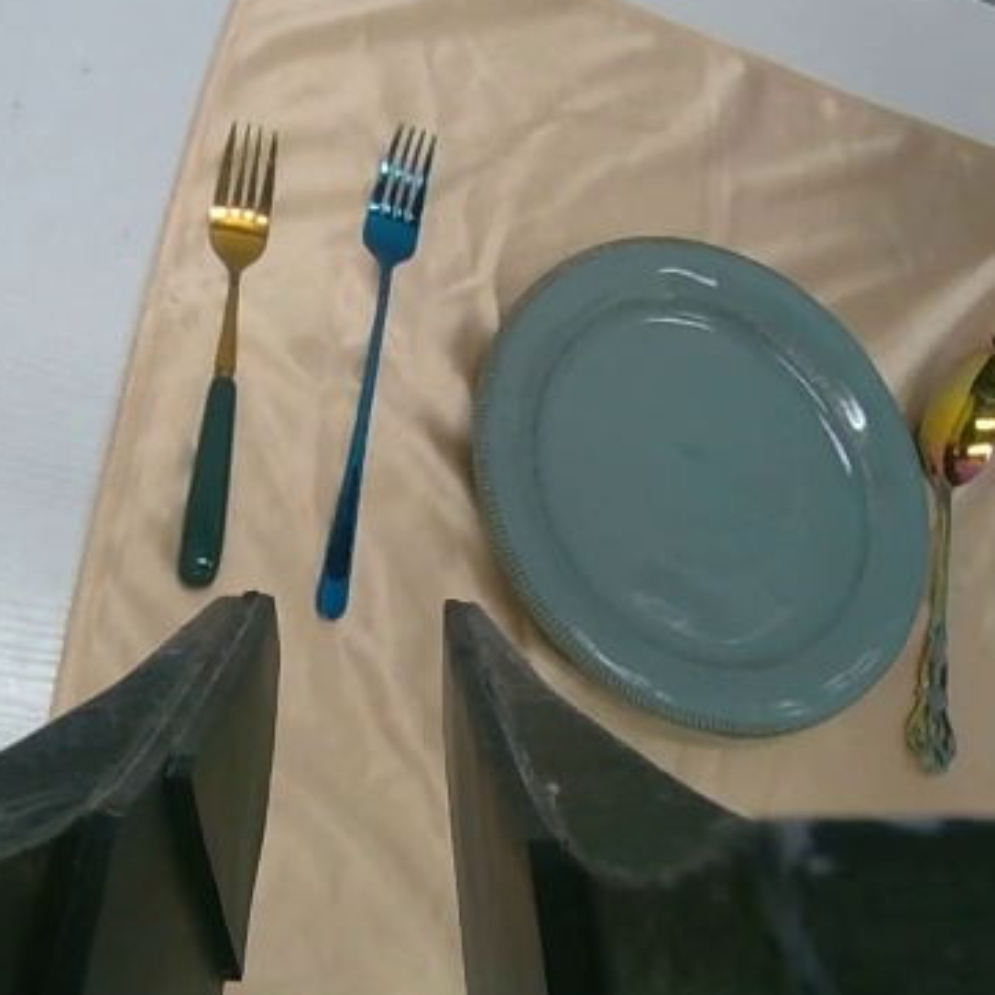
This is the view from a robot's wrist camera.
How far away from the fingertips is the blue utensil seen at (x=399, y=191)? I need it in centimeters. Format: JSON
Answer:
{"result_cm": 34.5}
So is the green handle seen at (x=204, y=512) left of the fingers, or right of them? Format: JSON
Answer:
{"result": "left"}
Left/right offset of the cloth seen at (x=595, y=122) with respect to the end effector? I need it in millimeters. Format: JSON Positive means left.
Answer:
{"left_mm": -97}
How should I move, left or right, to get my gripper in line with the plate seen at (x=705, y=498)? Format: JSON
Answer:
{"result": "right"}
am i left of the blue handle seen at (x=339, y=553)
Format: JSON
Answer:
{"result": false}
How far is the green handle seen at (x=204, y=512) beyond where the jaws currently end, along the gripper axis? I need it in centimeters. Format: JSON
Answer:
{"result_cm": 15.7}
